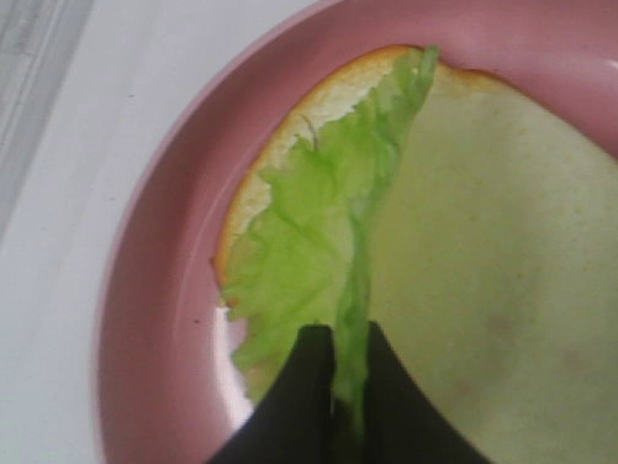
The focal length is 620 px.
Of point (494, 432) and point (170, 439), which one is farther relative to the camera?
point (170, 439)

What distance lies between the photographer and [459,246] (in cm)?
16.0

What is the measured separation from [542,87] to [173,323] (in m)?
0.135

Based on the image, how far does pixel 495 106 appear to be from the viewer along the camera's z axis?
0.531 feet

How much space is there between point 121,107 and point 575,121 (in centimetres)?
15.9

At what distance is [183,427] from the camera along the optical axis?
0.652 feet

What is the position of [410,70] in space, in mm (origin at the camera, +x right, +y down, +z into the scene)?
(29, -46, 172)

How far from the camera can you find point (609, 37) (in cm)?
16.4

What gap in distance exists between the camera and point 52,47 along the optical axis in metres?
0.246

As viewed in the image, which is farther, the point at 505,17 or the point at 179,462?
the point at 179,462

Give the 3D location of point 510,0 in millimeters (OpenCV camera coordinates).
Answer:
(56, -65, 169)

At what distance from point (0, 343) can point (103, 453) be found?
8.2 cm

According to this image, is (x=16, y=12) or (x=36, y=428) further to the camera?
(x=16, y=12)

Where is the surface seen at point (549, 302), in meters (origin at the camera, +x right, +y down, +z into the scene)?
(0.059, 0.017, 0.151)

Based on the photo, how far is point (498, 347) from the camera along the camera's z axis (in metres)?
0.154

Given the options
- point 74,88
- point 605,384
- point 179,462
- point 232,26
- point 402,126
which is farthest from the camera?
point 74,88

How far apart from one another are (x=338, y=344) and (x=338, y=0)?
10.8 centimetres

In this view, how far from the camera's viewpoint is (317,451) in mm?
76

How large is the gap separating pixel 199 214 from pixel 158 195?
1.6 centimetres

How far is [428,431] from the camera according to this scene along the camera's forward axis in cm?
8.1

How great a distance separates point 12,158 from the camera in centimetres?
24.6

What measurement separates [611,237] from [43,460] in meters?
0.201

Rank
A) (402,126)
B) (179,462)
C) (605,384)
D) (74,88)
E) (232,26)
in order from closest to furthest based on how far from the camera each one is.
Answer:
(605,384) < (402,126) < (179,462) < (232,26) < (74,88)
